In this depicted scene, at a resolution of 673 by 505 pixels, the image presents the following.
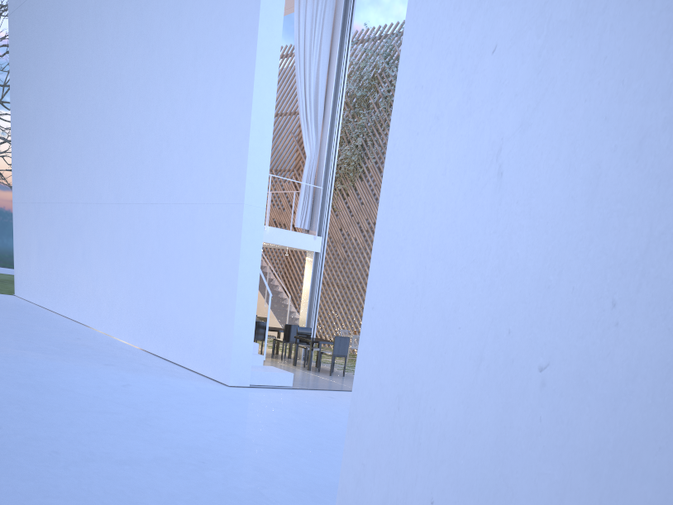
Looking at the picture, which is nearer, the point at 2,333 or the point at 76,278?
the point at 2,333

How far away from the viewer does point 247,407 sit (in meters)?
4.90

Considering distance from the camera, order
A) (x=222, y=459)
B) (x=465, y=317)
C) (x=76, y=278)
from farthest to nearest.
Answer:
(x=76, y=278)
(x=222, y=459)
(x=465, y=317)

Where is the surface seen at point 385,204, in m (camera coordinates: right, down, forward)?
(0.08, -0.07, 1.16)

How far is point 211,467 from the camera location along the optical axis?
320 centimetres

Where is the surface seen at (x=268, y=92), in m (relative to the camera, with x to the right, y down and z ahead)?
(-0.50, -1.07, 5.87)

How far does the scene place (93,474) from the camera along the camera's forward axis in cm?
285

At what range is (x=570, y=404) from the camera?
81 cm

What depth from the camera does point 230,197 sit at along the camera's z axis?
596 centimetres

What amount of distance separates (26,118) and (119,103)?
3.80 meters

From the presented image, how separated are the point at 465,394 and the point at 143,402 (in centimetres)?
399

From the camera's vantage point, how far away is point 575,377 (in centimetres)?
82

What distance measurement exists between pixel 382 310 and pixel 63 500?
192 cm

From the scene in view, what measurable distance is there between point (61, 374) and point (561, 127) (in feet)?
16.3

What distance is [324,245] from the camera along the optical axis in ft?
27.9

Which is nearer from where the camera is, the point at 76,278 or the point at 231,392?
the point at 231,392

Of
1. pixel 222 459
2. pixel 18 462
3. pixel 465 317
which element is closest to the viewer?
pixel 465 317

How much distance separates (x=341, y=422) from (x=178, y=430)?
1.34 metres

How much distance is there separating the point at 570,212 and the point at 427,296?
9.6 inches

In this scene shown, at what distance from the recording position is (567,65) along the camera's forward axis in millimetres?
924

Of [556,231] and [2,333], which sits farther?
[2,333]

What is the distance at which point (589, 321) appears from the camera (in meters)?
0.82

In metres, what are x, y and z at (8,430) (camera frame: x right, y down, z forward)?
(-1.65, 0.84, 3.39)
